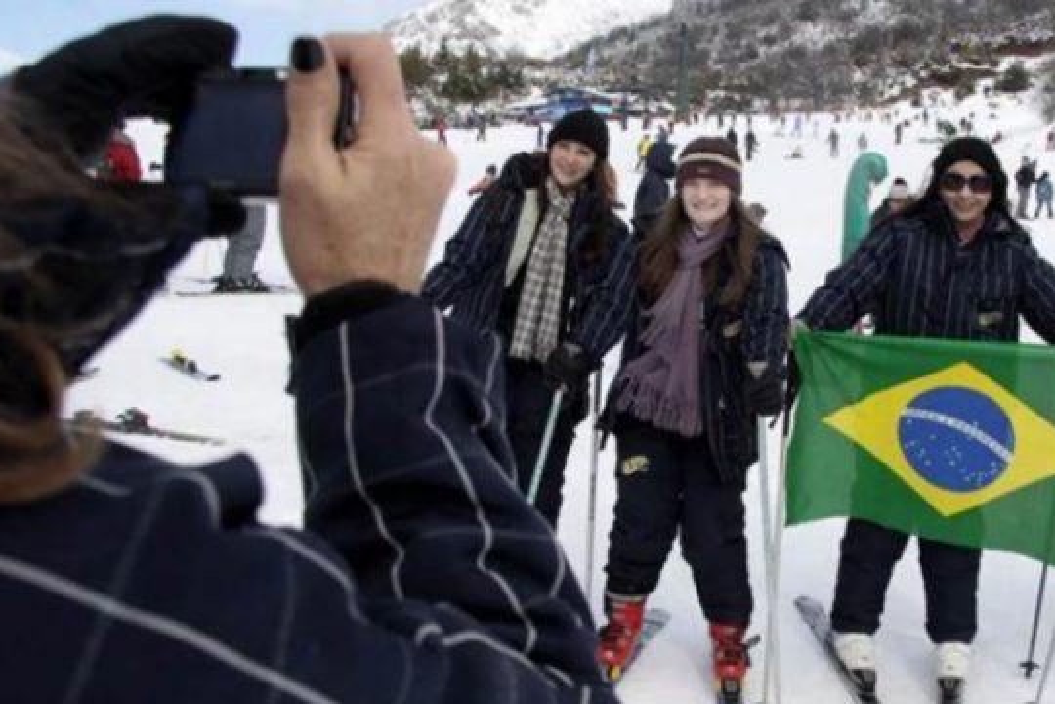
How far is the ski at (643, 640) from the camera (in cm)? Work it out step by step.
Opposite edges: (664, 609), (608, 677)
Real size ≈ 34.8 cm
Apparent size = sqrt((664 - 608)^2 + (677 - 609)^2) = 88 px
Focal length ≈ 1190 px
Depth = focal length * real size / apparent size = 1190 * 34.8 / 88 = 470.6 cm
